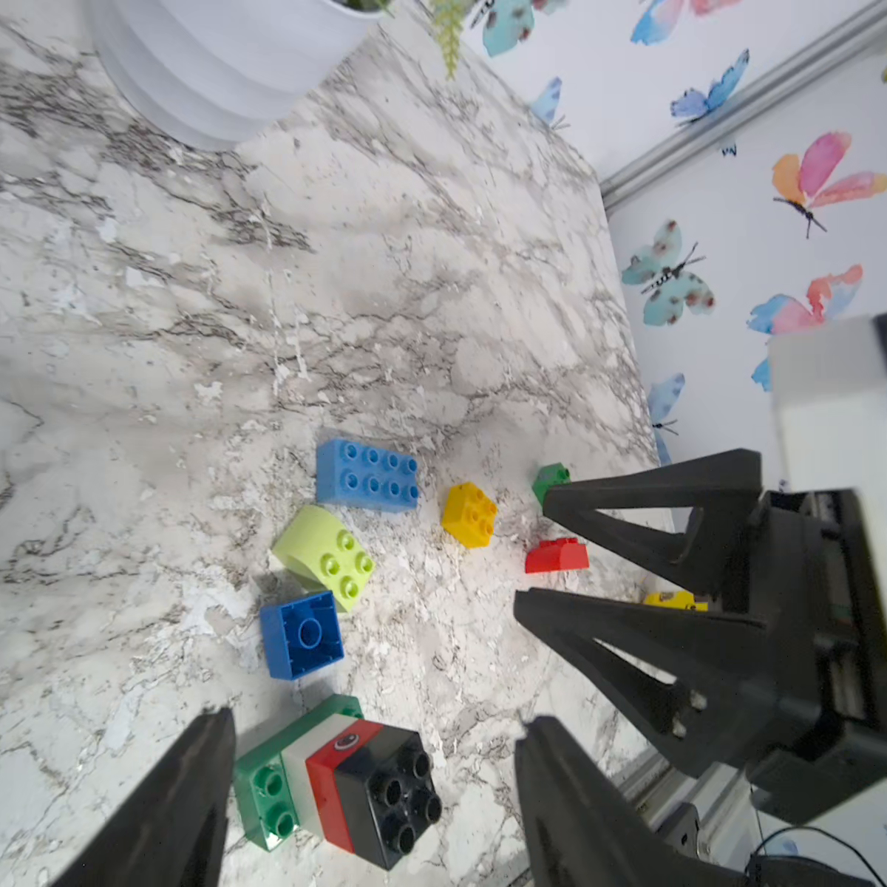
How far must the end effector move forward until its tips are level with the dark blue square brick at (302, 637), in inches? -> roughly 4.7 in
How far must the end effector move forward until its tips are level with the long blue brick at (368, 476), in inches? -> roughly 7.5 in
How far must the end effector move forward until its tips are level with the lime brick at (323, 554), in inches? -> roughly 5.8 in
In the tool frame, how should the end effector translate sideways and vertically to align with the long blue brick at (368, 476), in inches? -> left by 0.1 in / down by 2.1 in
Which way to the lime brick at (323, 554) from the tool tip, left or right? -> left
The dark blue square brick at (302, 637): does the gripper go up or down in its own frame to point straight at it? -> down
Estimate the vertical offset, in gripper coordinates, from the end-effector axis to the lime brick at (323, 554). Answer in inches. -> down by 2.9 in
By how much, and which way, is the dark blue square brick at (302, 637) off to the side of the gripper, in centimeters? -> left by 3.4 cm
